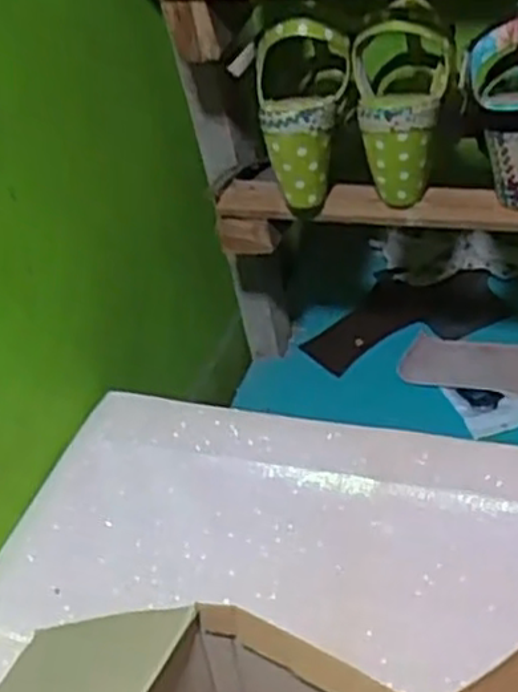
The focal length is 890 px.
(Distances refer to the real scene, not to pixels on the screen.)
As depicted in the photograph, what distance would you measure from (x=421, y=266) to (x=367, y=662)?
0.613m

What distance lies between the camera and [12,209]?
2.094 ft

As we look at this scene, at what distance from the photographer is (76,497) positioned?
701mm

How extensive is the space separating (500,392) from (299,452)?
0.293 m

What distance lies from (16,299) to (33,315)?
0.047 m

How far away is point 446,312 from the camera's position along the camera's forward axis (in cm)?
100.1

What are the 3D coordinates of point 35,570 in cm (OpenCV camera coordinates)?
(-16.4, 16.6, 65.0)

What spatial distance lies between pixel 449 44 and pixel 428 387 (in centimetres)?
36.3

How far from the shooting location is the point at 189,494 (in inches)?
27.13

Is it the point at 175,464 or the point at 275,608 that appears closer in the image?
the point at 275,608

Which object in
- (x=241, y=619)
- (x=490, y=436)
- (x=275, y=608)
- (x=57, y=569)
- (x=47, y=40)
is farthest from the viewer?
(x=490, y=436)

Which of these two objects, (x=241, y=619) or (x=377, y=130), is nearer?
(x=241, y=619)

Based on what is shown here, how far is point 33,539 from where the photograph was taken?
673 mm

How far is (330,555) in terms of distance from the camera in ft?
2.045

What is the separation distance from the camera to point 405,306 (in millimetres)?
1017

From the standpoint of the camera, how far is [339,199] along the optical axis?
759 mm

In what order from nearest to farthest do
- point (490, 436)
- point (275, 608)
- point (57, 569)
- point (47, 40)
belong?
point (275, 608)
point (57, 569)
point (47, 40)
point (490, 436)

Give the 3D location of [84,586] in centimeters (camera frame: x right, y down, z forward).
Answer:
(-12.6, 17.5, 63.7)

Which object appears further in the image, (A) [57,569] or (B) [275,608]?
(A) [57,569]

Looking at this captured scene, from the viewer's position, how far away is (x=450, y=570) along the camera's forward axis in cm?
60.7

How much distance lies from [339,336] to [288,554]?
39.8 cm

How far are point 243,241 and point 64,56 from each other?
210 mm

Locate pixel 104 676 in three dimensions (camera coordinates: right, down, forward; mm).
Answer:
(-112, 239, 627)
